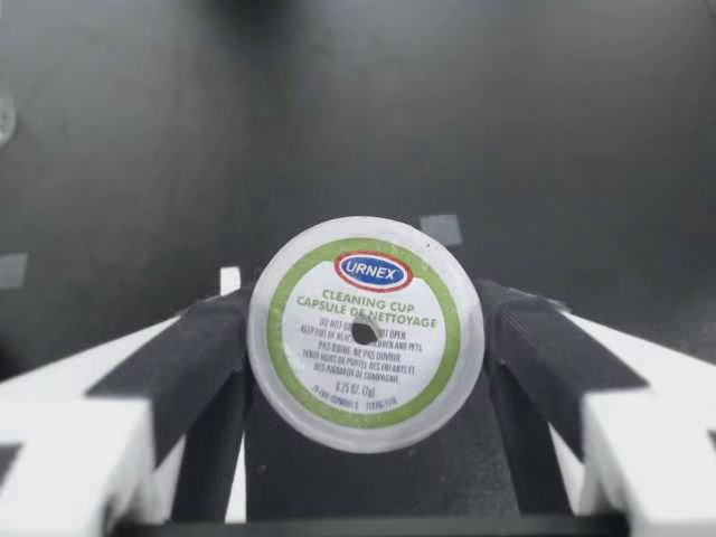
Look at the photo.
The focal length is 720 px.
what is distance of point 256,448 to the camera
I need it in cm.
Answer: approx. 29.3 cm
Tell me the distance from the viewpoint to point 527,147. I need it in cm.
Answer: approx. 38.2 cm
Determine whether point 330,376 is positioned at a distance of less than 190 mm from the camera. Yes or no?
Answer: yes
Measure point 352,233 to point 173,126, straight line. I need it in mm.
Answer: approx. 293 mm
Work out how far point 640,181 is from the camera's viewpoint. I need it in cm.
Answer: approx. 37.2 cm
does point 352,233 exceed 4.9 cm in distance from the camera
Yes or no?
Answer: yes
